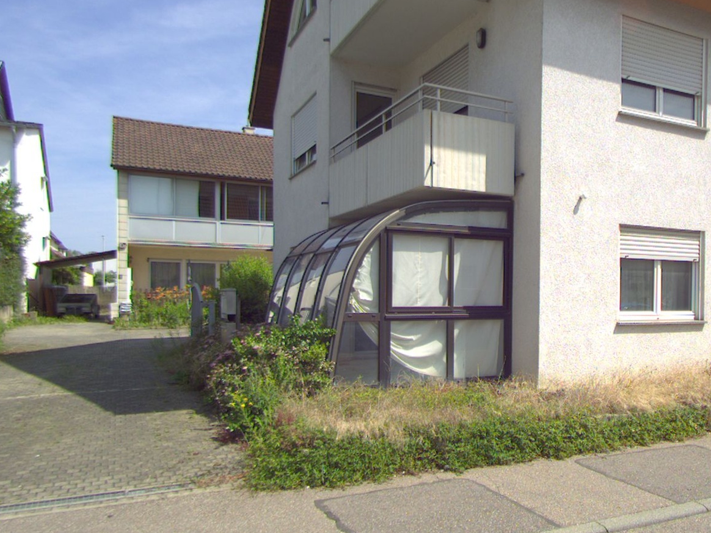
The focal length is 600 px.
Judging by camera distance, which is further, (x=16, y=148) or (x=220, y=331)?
(x=16, y=148)

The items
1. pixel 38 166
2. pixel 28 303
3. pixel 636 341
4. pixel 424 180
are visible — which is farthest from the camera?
pixel 38 166

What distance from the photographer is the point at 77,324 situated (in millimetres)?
19287

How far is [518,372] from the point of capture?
23.7 ft

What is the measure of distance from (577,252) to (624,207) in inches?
39.5

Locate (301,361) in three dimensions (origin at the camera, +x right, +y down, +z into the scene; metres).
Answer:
(-0.57, 1.00, 6.71)

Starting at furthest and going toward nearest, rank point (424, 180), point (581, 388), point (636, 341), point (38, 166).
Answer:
point (38, 166)
point (636, 341)
point (424, 180)
point (581, 388)

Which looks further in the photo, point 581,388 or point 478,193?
point 478,193

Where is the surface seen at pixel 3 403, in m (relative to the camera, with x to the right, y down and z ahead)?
(-3.91, 1.50, 7.40)

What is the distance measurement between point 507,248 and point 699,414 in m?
3.00

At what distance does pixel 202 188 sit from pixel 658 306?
21874 millimetres

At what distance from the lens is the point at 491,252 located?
7736mm

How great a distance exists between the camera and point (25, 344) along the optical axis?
13.6m

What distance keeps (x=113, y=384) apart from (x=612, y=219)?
693cm

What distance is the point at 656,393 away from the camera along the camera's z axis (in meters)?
6.42

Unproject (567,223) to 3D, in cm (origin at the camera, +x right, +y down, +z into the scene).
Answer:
(267, -53, 733)

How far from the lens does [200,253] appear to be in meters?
26.6

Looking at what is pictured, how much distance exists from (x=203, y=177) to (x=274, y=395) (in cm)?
2176

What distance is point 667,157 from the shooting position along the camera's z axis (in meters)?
8.01

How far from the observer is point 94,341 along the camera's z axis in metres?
14.0

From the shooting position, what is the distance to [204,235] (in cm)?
2494

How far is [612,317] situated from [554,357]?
1068 mm
